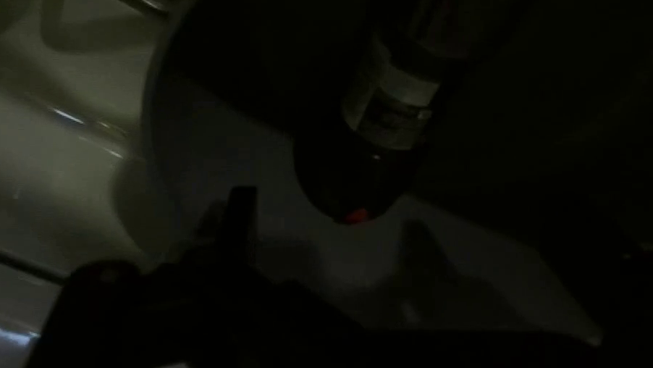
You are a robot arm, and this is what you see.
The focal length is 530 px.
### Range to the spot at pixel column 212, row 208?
18.8 cm

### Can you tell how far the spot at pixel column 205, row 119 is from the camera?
18.3 cm

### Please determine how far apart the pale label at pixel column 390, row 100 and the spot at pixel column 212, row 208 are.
7.3 cm

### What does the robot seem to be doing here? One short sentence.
It seems to be moving its gripper towards a dark bottle-like object to pick it up or place it.

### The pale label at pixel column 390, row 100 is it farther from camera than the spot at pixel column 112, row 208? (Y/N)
N

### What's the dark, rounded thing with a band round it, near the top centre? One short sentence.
It looks like a dark bottle with a label on it.

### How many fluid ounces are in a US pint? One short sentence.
There are 16 US fluid ounces in a US pint.

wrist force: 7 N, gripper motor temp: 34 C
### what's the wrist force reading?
7 N

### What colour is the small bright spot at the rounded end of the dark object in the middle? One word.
Red

